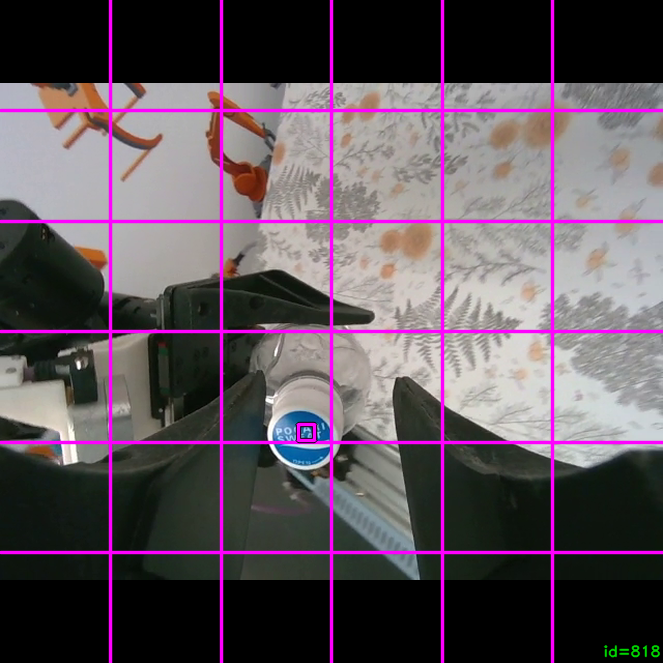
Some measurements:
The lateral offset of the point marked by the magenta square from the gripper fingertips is 0.9cm left.
